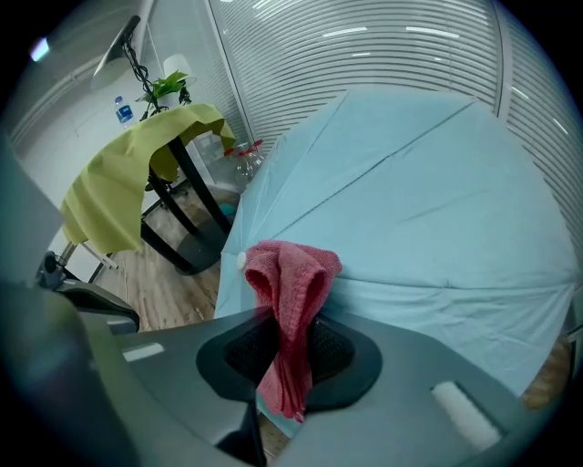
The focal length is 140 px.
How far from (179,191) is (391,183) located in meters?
2.990

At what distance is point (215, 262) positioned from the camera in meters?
0.819

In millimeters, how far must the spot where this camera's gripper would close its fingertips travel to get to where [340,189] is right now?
117

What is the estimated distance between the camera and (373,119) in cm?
14.0

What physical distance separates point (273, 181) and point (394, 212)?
200 millimetres

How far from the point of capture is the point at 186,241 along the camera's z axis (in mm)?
1044

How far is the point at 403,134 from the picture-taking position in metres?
0.107

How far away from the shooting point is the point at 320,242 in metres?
0.124

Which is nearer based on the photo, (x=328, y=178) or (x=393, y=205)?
(x=393, y=205)

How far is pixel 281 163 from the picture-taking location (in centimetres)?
25.0

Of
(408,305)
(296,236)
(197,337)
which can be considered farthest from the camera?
(296,236)

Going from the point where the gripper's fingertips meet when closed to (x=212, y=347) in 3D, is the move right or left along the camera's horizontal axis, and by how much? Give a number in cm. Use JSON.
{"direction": "left", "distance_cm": 2.5}

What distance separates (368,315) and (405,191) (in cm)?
10.1

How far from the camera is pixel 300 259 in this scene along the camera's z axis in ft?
0.291

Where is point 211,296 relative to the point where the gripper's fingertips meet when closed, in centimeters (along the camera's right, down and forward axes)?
(-44.4, 29.6, 56.8)

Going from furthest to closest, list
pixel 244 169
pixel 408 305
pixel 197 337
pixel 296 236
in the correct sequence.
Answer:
1. pixel 244 169
2. pixel 296 236
3. pixel 408 305
4. pixel 197 337

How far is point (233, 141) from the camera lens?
647 mm

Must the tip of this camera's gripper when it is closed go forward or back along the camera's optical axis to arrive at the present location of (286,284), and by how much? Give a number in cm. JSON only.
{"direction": "back", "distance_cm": 2.1}

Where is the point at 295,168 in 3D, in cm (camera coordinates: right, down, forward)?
(0.6, -10.6, 20.6)

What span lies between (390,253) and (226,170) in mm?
1539

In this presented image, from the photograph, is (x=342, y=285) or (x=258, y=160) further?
(x=258, y=160)

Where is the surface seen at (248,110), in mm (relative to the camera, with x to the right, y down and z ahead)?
(-253, -717, 618)

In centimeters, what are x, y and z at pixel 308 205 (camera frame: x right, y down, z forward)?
(1.8, -3.3, 15.2)

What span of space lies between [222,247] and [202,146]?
1.250 meters

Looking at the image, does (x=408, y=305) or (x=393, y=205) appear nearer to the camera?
(x=408, y=305)

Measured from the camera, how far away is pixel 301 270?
0.081 meters

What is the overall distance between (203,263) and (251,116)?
38.21 inches
